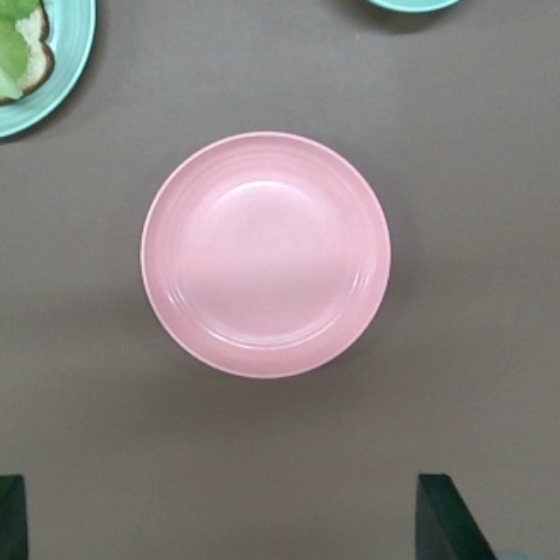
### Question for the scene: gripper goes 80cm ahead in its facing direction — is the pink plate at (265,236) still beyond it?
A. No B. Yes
A

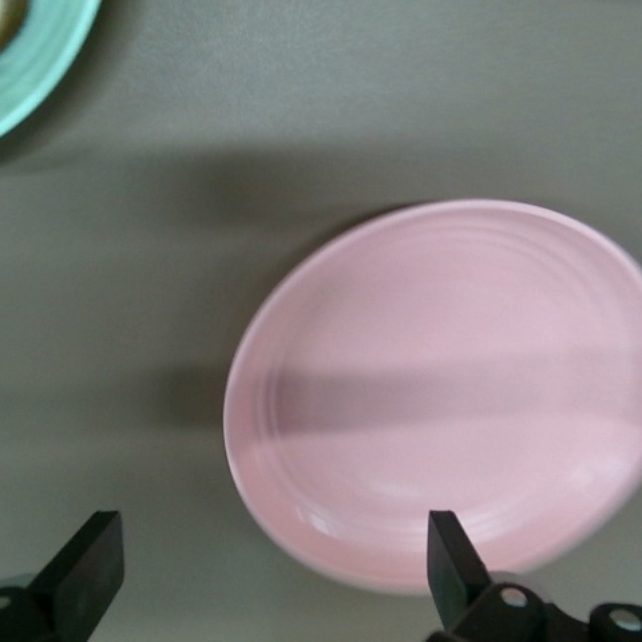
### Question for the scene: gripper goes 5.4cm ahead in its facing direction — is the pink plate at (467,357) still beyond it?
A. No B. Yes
B

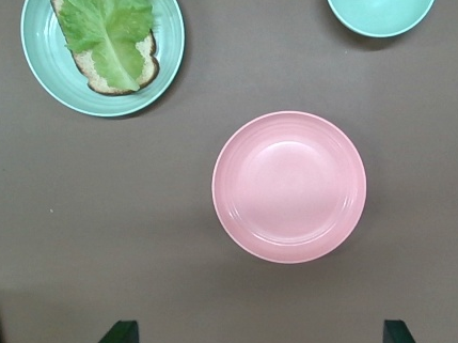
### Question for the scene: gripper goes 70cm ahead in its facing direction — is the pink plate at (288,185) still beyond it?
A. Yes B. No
B

